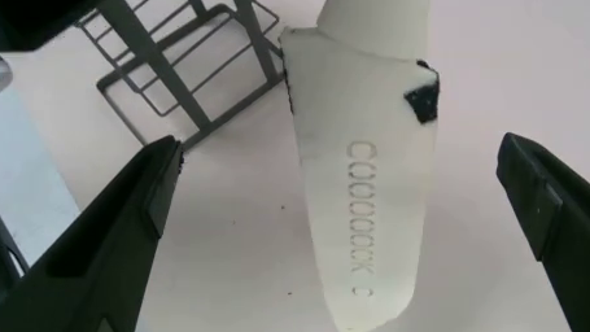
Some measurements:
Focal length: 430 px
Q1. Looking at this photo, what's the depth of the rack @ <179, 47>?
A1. 15.3 in

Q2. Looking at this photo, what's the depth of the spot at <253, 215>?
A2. 12.3 in

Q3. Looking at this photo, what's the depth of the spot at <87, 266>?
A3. 3.3 in

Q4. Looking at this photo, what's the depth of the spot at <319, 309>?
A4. 11.0 in

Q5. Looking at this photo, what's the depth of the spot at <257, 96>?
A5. 13.9 in

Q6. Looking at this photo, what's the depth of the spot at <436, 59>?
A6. 13.4 in

